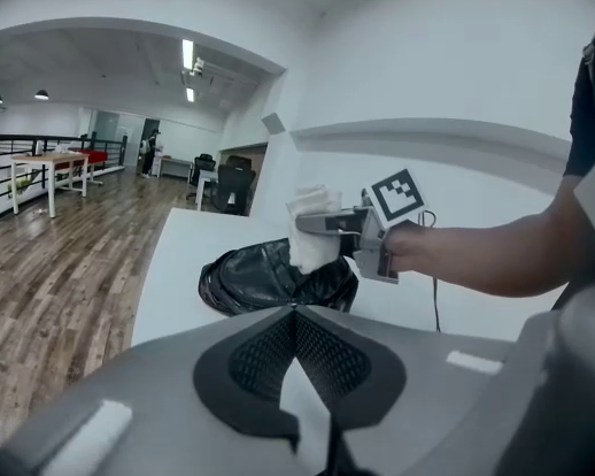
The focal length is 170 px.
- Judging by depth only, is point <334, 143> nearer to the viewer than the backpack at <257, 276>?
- nope
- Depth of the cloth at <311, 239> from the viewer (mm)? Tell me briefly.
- Roughly 285 mm.
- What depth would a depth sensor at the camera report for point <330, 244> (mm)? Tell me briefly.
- 287 mm or so.
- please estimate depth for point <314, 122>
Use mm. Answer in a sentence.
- I'd estimate 1201 mm.
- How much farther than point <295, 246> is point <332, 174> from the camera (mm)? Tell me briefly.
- About 953 mm.
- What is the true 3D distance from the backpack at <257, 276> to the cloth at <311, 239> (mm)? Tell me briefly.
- Straight line: 184 mm.
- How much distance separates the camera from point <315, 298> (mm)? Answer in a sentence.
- It's about 355 mm away.
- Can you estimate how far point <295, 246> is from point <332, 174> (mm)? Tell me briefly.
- Around 1109 mm.
